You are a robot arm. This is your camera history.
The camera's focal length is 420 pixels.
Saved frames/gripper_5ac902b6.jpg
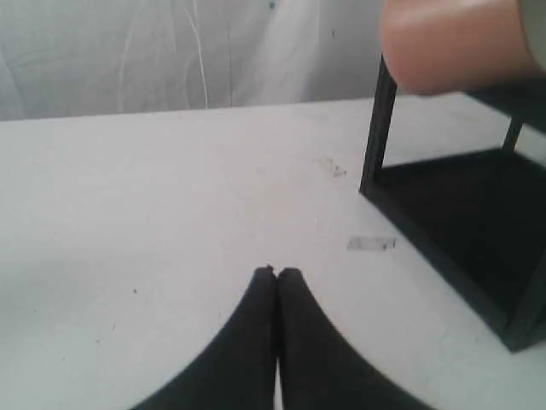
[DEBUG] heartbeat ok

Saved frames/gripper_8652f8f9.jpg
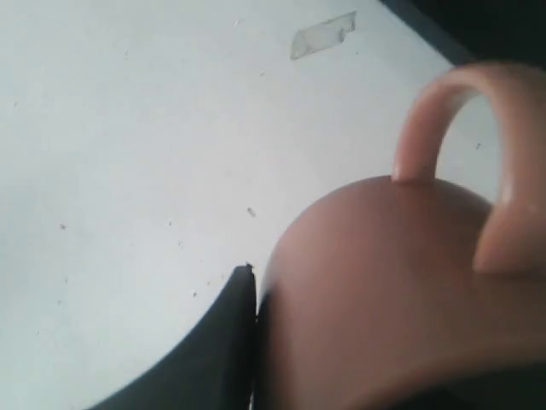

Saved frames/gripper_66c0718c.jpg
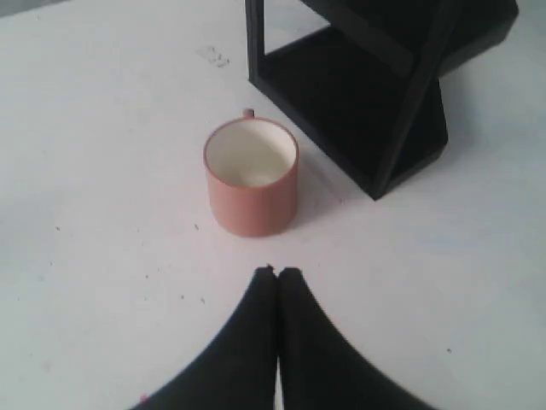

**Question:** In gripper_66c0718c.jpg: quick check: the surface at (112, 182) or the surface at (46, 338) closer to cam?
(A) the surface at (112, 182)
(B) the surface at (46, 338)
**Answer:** (B) the surface at (46, 338)

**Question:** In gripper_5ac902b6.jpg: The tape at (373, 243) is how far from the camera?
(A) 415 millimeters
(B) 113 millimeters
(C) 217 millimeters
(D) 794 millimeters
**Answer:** (A) 415 millimeters

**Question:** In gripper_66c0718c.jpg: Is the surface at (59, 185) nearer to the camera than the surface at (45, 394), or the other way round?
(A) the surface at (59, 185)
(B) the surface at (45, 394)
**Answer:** (B) the surface at (45, 394)

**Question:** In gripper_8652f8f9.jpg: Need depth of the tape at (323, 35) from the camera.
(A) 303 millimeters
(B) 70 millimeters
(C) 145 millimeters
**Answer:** (A) 303 millimeters

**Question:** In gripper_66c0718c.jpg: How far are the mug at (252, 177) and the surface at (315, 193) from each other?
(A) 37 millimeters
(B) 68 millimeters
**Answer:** (B) 68 millimeters

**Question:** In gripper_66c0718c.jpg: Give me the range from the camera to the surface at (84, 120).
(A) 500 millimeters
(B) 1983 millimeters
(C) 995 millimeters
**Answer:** (A) 500 millimeters

